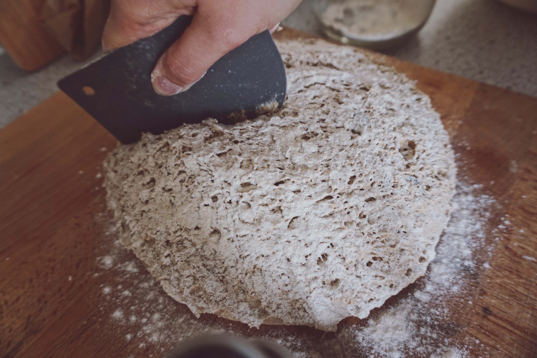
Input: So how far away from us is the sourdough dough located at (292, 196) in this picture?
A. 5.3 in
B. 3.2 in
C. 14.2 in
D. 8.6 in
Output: D.
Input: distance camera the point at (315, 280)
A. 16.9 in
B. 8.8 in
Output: B.
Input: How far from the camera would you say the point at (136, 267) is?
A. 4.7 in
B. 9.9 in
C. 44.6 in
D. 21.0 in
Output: B.
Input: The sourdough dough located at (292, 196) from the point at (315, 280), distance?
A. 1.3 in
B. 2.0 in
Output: B.
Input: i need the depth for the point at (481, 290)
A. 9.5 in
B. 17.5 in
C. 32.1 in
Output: A.
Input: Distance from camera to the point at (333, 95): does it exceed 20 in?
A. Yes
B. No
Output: B.
